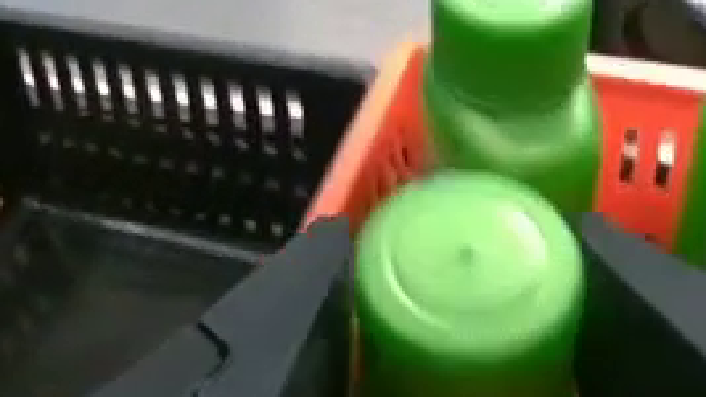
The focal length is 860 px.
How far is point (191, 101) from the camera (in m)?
0.192
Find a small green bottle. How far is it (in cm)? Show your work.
Position in the image: (466, 276)
Opposite edges: (360, 371), (569, 371)
Span in pixels = 569 - 360 = 209 px
Actual span ~ 2.2 cm
Depth = focal length * actual span / span in pixels = 860 * 2.2 / 209 = 9.1 cm
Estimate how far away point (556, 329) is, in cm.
8.6
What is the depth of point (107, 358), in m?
0.188
